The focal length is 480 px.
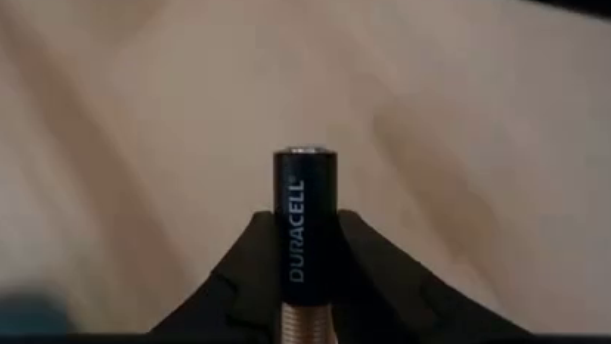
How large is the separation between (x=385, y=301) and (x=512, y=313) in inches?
6.42

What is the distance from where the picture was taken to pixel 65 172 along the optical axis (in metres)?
0.236

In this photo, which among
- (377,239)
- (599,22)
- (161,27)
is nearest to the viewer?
(377,239)

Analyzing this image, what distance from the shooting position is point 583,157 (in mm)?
202

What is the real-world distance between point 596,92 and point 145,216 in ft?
0.670

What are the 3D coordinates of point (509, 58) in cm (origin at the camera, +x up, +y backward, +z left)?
(4.7, -20.4, -8.4)

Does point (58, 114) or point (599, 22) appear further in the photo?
point (58, 114)

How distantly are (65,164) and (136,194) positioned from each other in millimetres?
43

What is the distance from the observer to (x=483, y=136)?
0.207m

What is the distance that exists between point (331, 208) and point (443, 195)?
0.403ft

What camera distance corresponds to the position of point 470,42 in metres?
0.206

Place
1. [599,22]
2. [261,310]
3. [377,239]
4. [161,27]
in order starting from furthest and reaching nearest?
1. [161,27]
2. [599,22]
3. [377,239]
4. [261,310]

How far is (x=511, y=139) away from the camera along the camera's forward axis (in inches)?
8.10

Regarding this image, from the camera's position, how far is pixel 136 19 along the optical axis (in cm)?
22.8

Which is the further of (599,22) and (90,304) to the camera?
(90,304)

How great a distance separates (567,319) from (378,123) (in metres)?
0.110

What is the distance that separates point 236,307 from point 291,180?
0.037m

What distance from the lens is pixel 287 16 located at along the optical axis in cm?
21.7

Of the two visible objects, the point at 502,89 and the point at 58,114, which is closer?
the point at 502,89

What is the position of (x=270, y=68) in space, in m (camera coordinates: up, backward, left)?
(0.048, -0.219, 0.016)

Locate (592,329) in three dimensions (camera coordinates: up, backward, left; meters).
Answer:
(-0.063, -0.204, -0.114)

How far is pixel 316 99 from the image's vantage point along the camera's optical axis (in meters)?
0.217

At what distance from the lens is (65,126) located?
0.235m
